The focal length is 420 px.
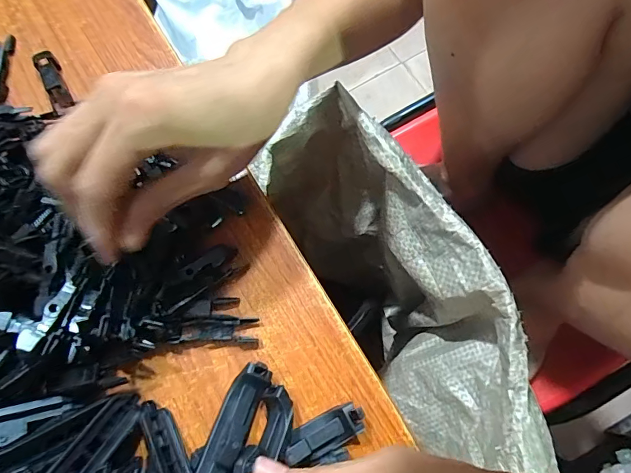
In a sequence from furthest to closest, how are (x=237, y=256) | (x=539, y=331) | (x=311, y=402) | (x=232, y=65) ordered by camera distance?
(x=539, y=331) > (x=237, y=256) > (x=311, y=402) > (x=232, y=65)

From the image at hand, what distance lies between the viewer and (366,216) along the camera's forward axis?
1.459 feet

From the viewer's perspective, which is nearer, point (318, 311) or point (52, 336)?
point (52, 336)

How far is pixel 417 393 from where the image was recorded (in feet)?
1.191

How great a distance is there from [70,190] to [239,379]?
125 millimetres

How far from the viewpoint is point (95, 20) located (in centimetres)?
31.6

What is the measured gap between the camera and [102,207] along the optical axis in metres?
0.177

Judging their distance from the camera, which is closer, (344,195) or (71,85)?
(71,85)

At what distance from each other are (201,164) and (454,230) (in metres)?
0.176

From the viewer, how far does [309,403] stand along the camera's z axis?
23.3 cm

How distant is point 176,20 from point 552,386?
1.030m

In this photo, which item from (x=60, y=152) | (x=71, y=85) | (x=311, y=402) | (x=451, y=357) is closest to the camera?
(x=60, y=152)

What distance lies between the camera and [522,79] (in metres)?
0.207

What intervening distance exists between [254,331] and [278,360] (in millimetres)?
22

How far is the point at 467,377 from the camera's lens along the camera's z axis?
33.2 cm

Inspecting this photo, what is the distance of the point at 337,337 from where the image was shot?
24.4 centimetres

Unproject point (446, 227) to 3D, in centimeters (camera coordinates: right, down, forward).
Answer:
(9.0, -0.6, 28.9)

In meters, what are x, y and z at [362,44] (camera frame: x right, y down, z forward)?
(0.033, -0.133, 0.293)

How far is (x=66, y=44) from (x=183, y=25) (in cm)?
77.5

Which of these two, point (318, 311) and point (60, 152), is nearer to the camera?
point (60, 152)

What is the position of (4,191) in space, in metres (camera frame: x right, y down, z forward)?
(-0.180, -0.026, 0.245)

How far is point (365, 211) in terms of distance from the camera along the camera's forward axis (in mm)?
442

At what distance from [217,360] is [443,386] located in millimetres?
194
